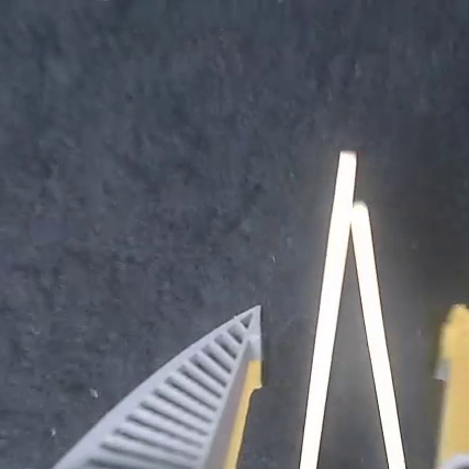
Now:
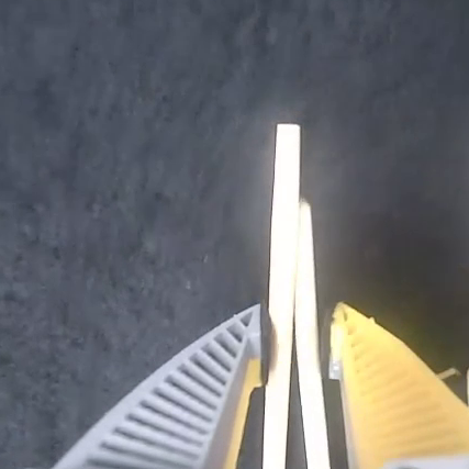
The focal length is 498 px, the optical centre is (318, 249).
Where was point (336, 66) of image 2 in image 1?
[400, 99]
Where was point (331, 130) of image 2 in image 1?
[391, 148]
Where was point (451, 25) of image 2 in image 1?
out of view
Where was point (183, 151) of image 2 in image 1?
[272, 158]
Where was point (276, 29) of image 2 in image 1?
[356, 67]
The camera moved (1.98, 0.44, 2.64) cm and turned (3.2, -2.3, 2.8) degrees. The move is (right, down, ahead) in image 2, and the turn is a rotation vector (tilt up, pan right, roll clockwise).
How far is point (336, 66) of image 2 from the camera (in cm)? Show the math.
Match in image 1: (400, 99)
Lens distortion: small
With the camera's turn undone = (400, 99) rotated by (-3.2, 2.3, -2.8) degrees = (413, 124)
Disparity in x = 413 - 336 = 77 px
Pixels from centre = 413 - 318 = 95 px
Depth = (focal length * move right - pixels from centre * move ahead) / disparity = (498 * 1.98 - 95 * 2.64) / 77 = (986.04 - 250.8) / 77 = 735.24 / 77 = 9.5 cm
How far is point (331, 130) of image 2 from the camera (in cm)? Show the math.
Match in image 1: (391, 148)
Lens distortion: small
With the camera's turn undone = (391, 148) rotated by (-3.2, 2.3, -2.8) degrees = (406, 172)
Disparity in x = 406 - 331 = 75 px
Pixels from centre = 406 - 318 = 88 px
Depth = (focal length * move right - pixels from centre * move ahead) / disparity = (498 * 1.98 - 88 * 2.64) / 75 = (986.04 - 232.32) / 75 = 753.72 / 75 = 10.0 cm
